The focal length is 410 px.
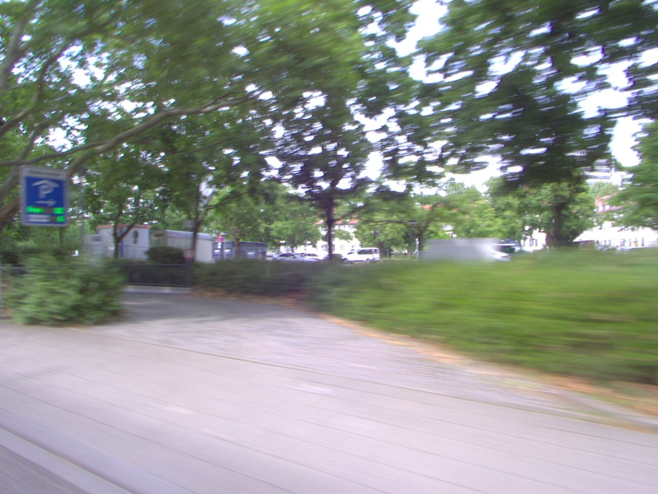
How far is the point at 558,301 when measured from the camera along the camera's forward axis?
454cm

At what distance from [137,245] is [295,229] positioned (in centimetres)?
1790

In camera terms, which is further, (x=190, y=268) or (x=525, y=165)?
(x=190, y=268)

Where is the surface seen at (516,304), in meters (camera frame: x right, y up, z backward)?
(2.25, -0.66, -4.90)

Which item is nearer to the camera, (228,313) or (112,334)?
(112,334)

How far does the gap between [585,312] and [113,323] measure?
851 cm

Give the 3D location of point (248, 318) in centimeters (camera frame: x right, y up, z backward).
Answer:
(-182, -157, -911)

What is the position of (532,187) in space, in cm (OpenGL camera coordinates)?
(620, 173, -1256)

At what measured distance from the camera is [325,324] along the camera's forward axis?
8.16 m

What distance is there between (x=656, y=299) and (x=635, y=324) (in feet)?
1.18

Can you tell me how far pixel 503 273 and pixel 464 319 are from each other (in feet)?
3.98

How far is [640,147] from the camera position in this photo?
20.3m

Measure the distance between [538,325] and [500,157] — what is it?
7666 millimetres

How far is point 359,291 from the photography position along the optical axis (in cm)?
863

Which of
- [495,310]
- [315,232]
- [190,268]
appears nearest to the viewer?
[495,310]

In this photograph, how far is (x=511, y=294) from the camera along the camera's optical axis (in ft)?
17.5

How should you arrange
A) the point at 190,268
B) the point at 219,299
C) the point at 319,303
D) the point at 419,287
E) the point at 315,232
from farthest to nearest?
the point at 315,232, the point at 190,268, the point at 219,299, the point at 319,303, the point at 419,287

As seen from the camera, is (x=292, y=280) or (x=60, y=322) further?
(x=292, y=280)

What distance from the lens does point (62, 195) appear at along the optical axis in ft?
37.6

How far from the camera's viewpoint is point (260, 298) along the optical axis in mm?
12861

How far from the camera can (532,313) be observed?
190 inches

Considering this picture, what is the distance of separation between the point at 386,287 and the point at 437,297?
96.4 inches

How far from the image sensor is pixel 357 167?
12.6 meters
